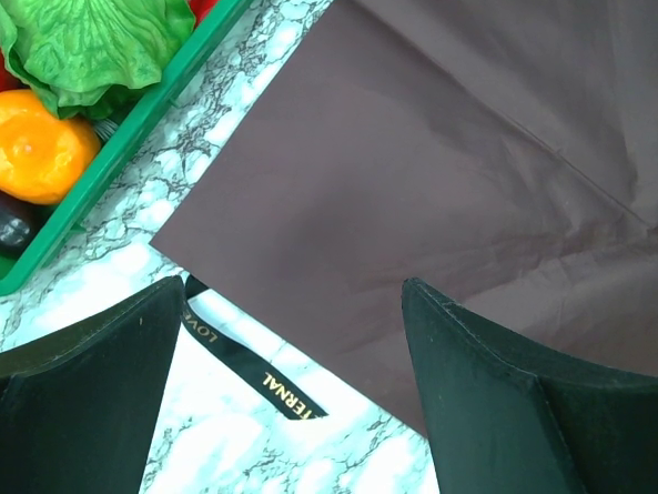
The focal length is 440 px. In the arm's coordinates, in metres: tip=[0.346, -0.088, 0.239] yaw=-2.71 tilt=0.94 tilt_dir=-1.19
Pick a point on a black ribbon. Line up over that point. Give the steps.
Black ribbon: pixel (290, 400)
Going straight down, the gripper lands at: (287, 271)
Gap right in the picture ≈ 0.001 m
Gap up in the picture ≈ -0.110 m
Picture right, in the arm's axes = (cos(yaw), sin(yaw)) = (cos(-2.71), sin(-2.71)) = (-0.908, -0.418)
Picture up, in the arm's axes = (-sin(yaw), cos(yaw)) = (0.418, -0.908)
Move = gap right * picture right + gap up * picture up = 0.001 * (-0.908, -0.418) + (-0.110) * (0.418, -0.908) = (-0.047, 0.099) m
Goal = tip + move = (0.346, -0.088) + (-0.047, 0.099) = (0.299, 0.011) m
Length of the move = sqrt((-0.047)^2 + 0.099^2) = 0.110 m
Lined up before moving (within 0.02 m)? 0.110 >= 0.02, so no
